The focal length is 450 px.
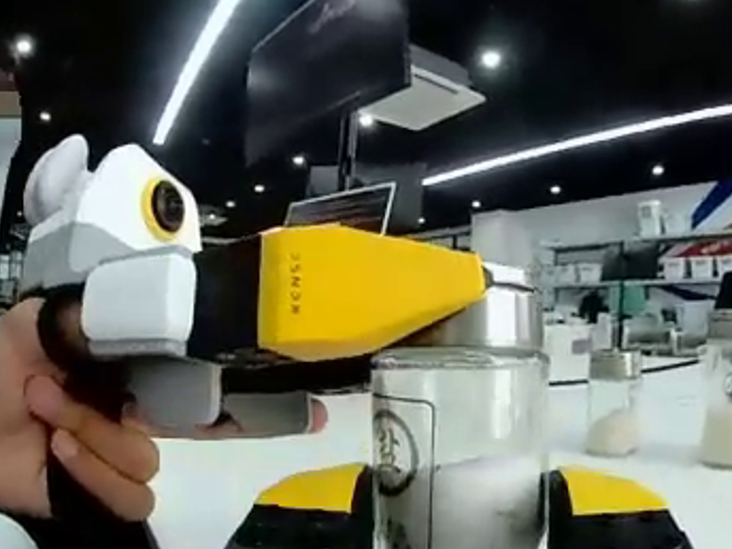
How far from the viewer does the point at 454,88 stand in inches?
121.71

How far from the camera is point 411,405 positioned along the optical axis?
3.70 inches

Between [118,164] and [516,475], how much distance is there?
0.555 ft

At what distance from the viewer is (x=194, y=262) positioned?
102 mm

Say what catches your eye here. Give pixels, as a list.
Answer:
- glass bottle (462, 471)

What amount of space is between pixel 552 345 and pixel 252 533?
3.568 meters

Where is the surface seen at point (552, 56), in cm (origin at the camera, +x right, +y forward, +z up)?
(148.4, 321.9, 185.2)

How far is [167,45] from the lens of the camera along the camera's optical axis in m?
3.296

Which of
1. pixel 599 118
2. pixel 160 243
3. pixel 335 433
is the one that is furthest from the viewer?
pixel 599 118

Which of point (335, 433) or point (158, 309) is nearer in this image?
point (158, 309)

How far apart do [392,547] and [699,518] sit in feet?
0.678

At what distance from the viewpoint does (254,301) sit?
0.304 feet

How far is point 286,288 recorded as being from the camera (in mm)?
91

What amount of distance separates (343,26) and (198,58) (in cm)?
257.1

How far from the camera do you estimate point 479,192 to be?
19.158 feet

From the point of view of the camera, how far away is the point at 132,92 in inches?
157.67

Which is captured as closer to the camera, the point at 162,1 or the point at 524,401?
the point at 524,401

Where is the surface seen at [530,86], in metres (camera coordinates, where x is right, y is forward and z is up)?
(1.481, 3.748, 1.783)
